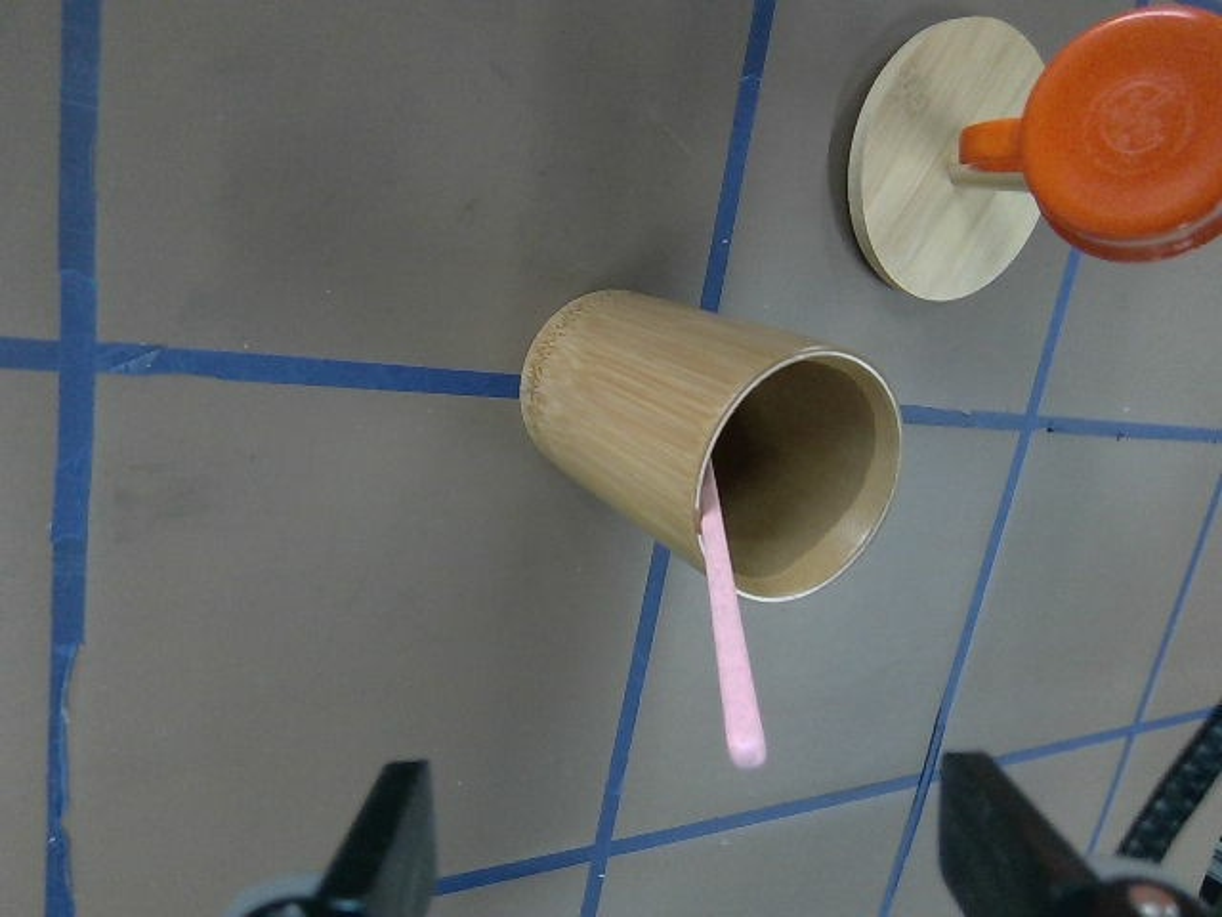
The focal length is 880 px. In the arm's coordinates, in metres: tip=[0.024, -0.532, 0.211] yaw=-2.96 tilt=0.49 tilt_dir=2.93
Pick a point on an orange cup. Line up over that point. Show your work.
Orange cup: pixel (1114, 144)
Spot straight below the gripper: (401, 480)
Gap right in the picture ~ 0.189 m
Gap up in the picture ~ 0.118 m
Picture right, in the arm's axes = (cos(yaw), sin(yaw)) = (cos(-2.96), sin(-2.96)) = (-0.984, -0.181)
Picture up, in the arm's axes = (-sin(yaw), cos(yaw)) = (0.181, -0.984)
Move = gap right * picture right + gap up * picture up = 0.189 * (-0.984, -0.181) + 0.118 * (0.181, -0.984) = (-0.165, -0.150) m
Goal = tip + move = (0.024, -0.532) + (-0.165, -0.150) = (-0.141, -0.682) m
Length of the move = sqrt((-0.165)**2 + (-0.150)**2) = 0.223 m
Already lined up (within 0.02 m)? 0.223 >= 0.02, so no
